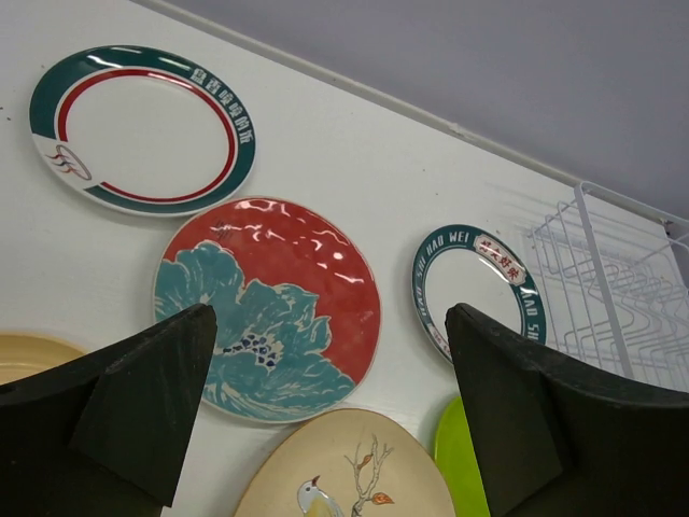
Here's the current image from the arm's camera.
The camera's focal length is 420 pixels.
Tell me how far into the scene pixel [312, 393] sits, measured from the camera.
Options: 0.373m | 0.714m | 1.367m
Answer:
0.373m
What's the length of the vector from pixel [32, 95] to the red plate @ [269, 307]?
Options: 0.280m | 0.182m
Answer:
0.280m
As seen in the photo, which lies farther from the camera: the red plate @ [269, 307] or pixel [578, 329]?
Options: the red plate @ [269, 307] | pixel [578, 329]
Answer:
pixel [578, 329]
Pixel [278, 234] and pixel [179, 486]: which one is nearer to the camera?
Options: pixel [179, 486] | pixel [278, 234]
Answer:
pixel [179, 486]
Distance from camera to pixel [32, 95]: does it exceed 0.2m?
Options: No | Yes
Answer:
Yes
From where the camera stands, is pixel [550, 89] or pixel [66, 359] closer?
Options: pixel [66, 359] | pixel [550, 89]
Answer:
pixel [66, 359]
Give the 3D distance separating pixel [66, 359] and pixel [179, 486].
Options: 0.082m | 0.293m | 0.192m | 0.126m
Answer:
0.126m
